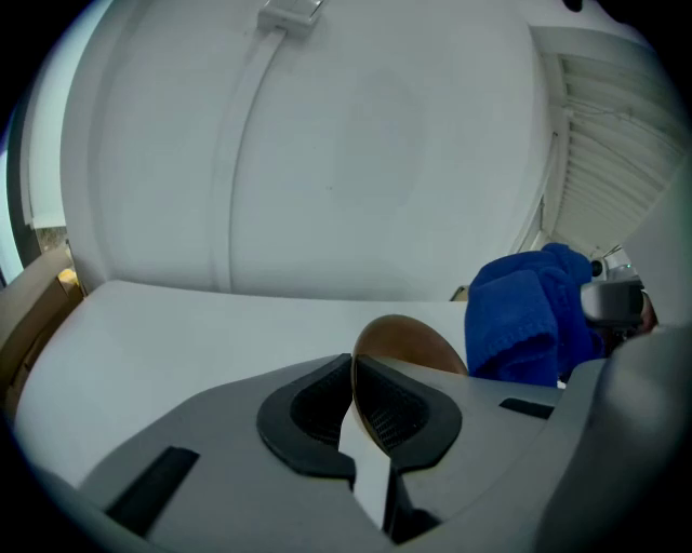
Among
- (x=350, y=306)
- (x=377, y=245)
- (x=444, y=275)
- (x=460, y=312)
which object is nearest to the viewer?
(x=350, y=306)

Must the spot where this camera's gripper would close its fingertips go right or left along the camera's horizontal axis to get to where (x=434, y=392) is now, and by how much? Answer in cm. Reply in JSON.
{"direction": "right", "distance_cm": 3.2}

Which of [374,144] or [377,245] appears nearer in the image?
[374,144]

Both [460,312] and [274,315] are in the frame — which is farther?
[460,312]

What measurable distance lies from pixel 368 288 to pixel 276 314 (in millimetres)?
290

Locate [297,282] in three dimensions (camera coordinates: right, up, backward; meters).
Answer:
(-0.120, -0.016, -0.375)

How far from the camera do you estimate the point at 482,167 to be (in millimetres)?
417

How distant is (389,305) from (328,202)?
0.290 m

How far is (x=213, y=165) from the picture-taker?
181 mm

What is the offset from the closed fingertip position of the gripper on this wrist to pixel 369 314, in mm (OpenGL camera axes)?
(38, -37, -257)

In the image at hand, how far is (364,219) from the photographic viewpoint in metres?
0.359

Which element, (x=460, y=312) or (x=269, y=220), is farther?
(x=460, y=312)

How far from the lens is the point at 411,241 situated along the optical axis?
0.465 meters

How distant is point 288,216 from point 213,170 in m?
0.150

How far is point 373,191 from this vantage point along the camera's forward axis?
1.076 ft

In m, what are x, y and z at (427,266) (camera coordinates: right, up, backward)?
(0.295, 0.035, -0.580)

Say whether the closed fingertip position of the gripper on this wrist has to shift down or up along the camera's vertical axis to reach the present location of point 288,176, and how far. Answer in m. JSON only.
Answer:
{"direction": "up", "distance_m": 0.223}

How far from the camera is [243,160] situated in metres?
0.200

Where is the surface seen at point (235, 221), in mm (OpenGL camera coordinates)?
(-200, 95, -247)

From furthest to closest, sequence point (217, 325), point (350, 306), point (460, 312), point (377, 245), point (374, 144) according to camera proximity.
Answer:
point (460, 312) > point (377, 245) > point (350, 306) > point (374, 144) > point (217, 325)

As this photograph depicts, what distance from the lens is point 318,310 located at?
0.329 metres

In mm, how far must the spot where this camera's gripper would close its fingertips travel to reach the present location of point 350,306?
259

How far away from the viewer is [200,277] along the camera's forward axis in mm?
261

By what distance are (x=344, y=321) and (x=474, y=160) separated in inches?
24.56

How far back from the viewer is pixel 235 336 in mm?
217

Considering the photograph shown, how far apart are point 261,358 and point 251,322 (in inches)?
2.75

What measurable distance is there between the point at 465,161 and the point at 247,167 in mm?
569
